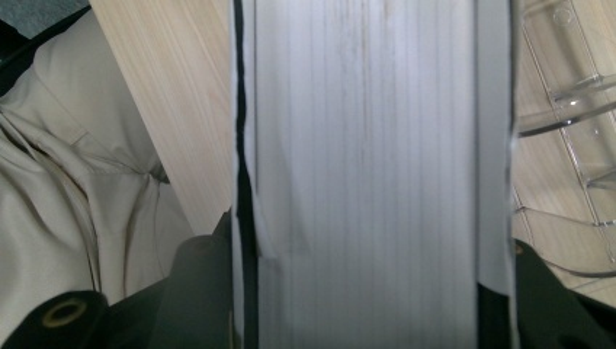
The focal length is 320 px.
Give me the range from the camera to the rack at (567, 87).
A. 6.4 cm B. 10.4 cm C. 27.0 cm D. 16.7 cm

C. 27.0 cm

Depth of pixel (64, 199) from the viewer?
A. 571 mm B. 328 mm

B. 328 mm

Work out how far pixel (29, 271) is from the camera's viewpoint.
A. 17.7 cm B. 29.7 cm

B. 29.7 cm

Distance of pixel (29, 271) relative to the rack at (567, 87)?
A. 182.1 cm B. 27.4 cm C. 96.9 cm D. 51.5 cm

D. 51.5 cm

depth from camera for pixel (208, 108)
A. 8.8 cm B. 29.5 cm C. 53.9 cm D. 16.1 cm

B. 29.5 cm

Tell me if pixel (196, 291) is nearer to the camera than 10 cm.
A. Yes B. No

A. Yes

